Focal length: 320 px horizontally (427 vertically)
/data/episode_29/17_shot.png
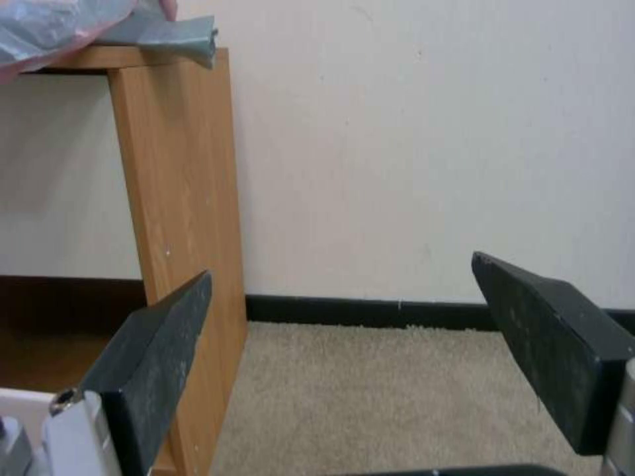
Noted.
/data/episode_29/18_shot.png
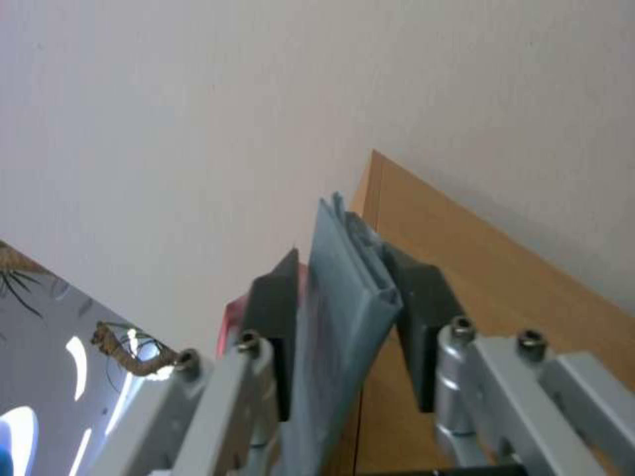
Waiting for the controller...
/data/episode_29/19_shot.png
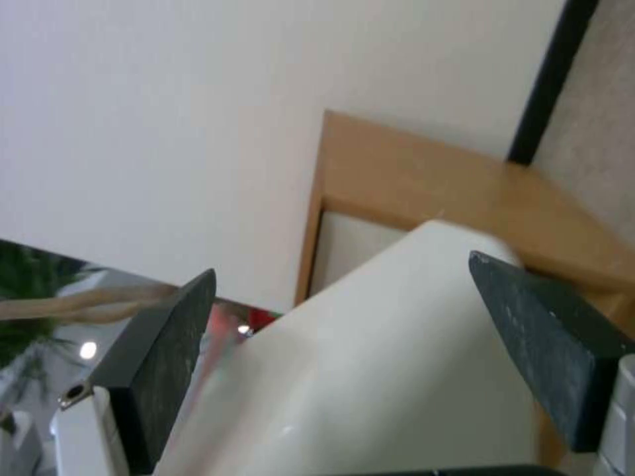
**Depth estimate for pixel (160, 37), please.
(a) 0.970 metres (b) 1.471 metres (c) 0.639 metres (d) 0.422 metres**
(c) 0.639 metres

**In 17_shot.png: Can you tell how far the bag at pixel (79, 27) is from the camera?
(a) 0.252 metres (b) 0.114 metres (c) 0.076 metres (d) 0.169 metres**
(a) 0.252 metres

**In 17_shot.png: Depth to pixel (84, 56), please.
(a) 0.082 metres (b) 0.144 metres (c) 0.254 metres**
(c) 0.254 metres

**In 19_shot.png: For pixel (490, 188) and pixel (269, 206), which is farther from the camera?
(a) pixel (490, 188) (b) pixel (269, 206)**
(b) pixel (269, 206)

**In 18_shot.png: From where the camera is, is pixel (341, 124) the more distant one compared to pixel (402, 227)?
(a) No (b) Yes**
(b) Yes

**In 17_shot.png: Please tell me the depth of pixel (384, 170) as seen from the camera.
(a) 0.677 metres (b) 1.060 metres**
(a) 0.677 metres

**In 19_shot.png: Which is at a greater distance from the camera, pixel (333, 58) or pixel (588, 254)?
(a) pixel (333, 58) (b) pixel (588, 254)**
(a) pixel (333, 58)

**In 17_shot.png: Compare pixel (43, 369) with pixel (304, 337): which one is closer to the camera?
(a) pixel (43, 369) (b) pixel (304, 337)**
(a) pixel (43, 369)

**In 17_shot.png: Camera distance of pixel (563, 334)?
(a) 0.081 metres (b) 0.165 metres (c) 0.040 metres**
(a) 0.081 metres

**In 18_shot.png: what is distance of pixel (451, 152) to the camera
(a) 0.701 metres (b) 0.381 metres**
(b) 0.381 metres

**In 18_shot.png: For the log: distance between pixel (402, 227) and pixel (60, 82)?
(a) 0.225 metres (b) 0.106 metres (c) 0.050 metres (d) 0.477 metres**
(d) 0.477 metres

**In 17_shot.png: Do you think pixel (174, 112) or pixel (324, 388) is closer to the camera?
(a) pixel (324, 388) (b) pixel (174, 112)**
(b) pixel (174, 112)

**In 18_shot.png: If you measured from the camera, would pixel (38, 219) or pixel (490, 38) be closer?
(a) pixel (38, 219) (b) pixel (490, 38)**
(b) pixel (490, 38)

